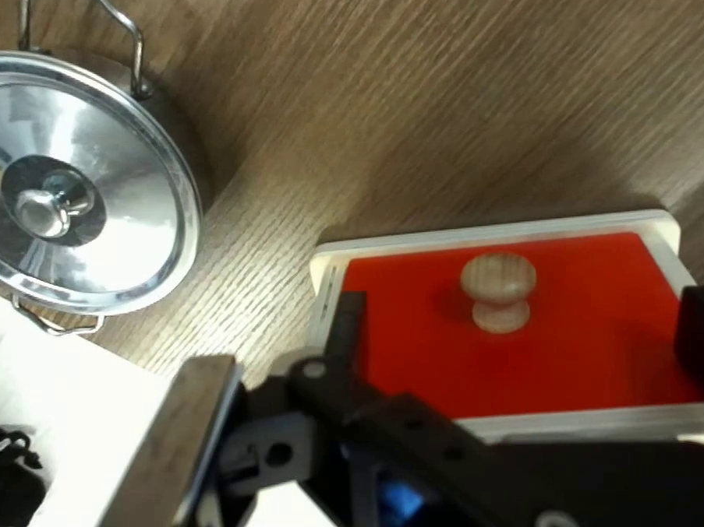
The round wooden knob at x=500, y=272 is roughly 1 in across.
